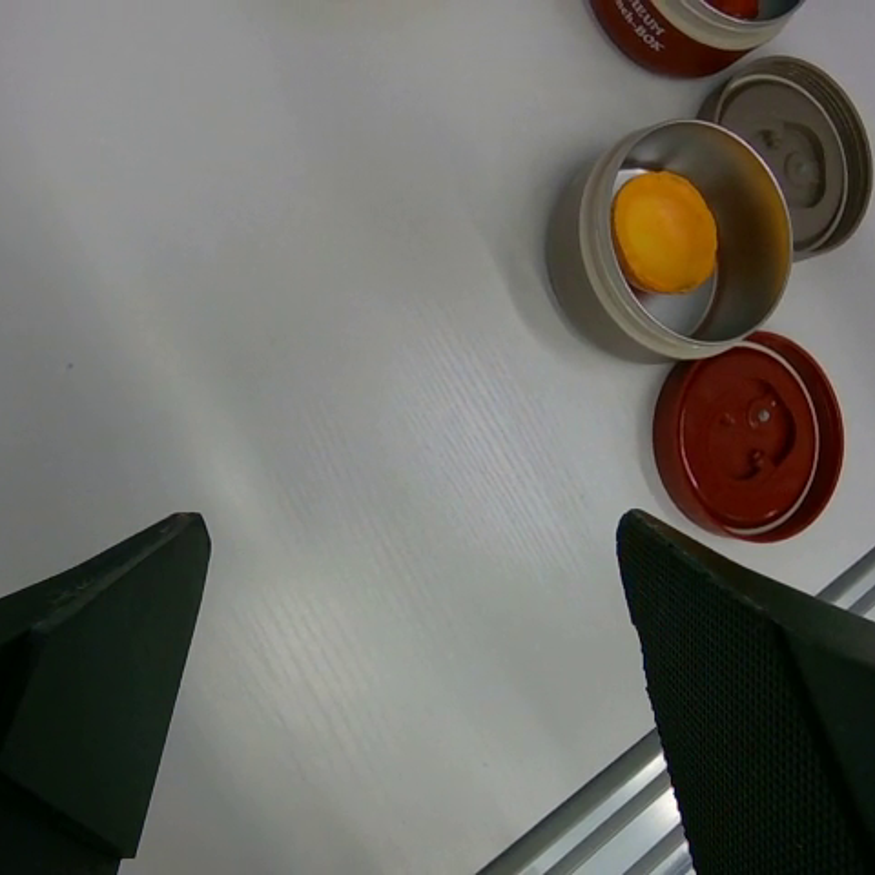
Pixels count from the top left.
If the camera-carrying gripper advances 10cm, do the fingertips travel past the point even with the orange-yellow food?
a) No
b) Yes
a) No

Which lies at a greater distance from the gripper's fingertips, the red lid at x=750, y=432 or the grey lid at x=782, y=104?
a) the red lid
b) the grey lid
b) the grey lid

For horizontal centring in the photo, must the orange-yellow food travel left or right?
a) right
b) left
b) left

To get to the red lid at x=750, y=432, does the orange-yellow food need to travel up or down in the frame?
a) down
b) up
a) down

